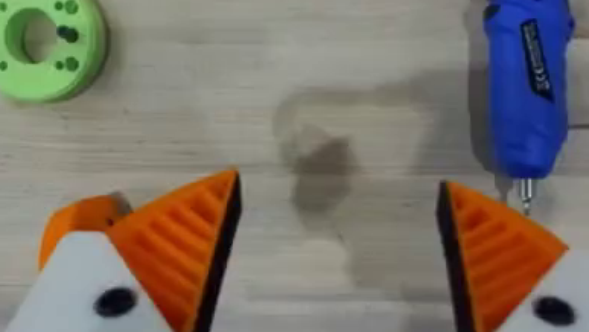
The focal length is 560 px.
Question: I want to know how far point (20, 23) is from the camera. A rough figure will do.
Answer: 40 cm

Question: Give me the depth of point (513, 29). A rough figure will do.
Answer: 33 cm

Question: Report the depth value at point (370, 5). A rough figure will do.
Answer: 38 cm

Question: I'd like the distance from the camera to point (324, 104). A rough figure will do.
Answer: 39 cm

